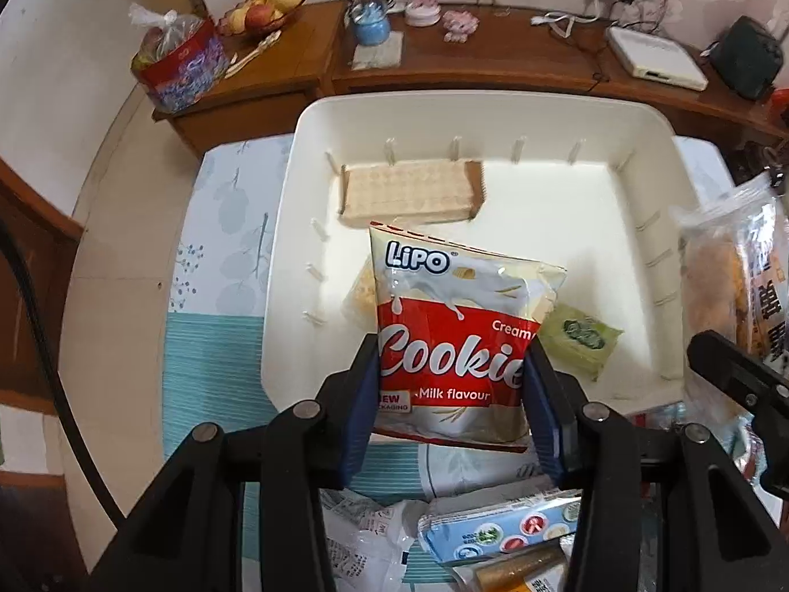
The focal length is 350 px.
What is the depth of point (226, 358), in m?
0.26
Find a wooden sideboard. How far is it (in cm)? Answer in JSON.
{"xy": [505, 55], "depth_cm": 84.6}
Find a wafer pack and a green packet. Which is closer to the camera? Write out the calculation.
Wafer pack: at (411, 193), depth ≈ 30.4 cm
Green packet: at (580, 336), depth ≈ 25.4 cm
Comparison: 25.4 < 30.4
Closer to the camera: green packet
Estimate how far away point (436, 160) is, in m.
0.33
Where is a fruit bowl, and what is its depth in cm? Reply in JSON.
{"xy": [264, 9], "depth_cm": 62.5}
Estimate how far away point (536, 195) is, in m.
0.32
